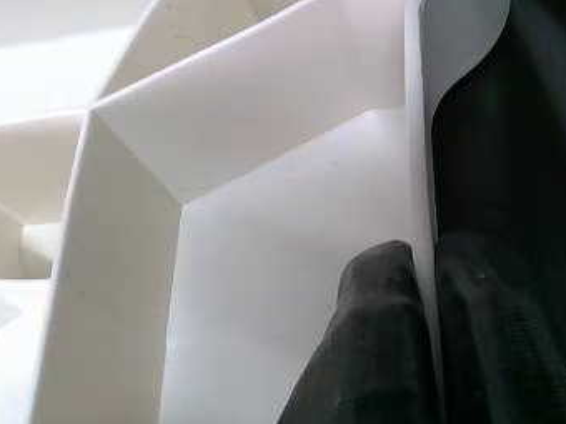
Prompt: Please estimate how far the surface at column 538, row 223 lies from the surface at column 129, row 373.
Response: roughly 82 millimeters

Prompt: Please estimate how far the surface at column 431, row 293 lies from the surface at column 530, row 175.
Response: roughly 55 millimeters

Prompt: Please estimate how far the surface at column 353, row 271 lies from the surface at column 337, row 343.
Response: roughly 19 millimeters

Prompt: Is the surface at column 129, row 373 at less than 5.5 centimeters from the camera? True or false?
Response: false

